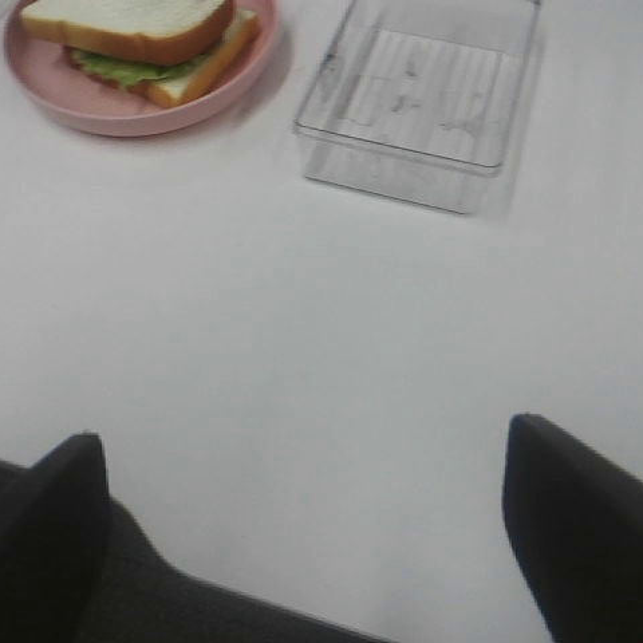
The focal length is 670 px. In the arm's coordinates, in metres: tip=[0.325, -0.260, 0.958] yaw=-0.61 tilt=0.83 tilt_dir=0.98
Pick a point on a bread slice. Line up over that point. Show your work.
Bread slice: pixel (162, 32)
Going straight down, the gripper lands at: (293, 574)
Gap right in the picture ~ -0.084 m
Gap up in the picture ~ 0.334 m
Picture right, in the arm's axes = (cos(yaw), sin(yaw)) = (cos(-0.61), sin(-0.61)) = (0.820, -0.573)
Picture up, in the arm's axes = (-sin(yaw), cos(yaw)) = (0.573, 0.820)
Move = gap right * picture right + gap up * picture up = -0.084 * (0.820, -0.573) + 0.334 * (0.573, 0.820) = (0.123, 0.322) m
New position = tip + move = (0.325, -0.260) + (0.123, 0.322) = (0.448, 0.062) m
Length of the move = sqrt(0.123**2 + 0.322**2) = 0.345 m
Lined up before the move (within 0.02 m)? 0.345 >= 0.02, so no
